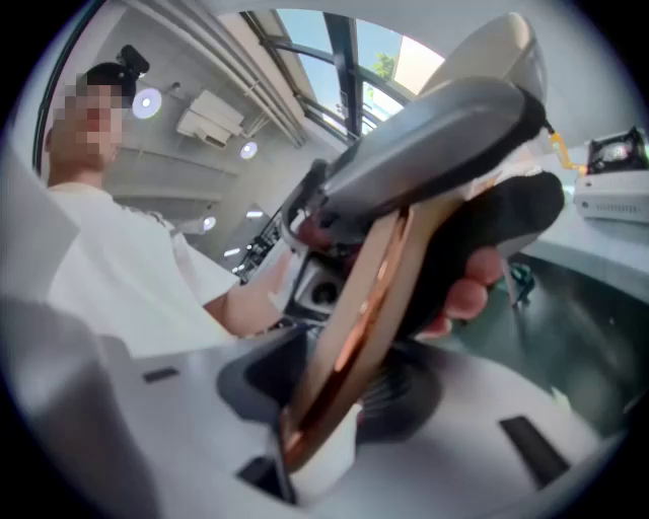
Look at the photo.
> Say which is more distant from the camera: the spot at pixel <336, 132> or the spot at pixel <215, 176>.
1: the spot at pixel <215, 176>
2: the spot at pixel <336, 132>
1: the spot at pixel <215, 176>
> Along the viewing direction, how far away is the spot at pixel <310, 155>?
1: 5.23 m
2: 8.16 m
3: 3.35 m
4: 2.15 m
1: 5.23 m
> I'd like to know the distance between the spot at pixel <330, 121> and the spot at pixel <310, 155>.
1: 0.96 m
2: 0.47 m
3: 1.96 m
3: 1.96 m
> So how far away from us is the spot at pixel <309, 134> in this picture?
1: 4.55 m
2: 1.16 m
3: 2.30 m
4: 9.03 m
1: 4.55 m
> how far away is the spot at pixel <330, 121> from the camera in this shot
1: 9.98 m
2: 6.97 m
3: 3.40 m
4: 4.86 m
3: 3.40 m
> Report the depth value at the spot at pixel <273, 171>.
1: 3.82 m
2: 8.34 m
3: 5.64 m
3: 5.64 m
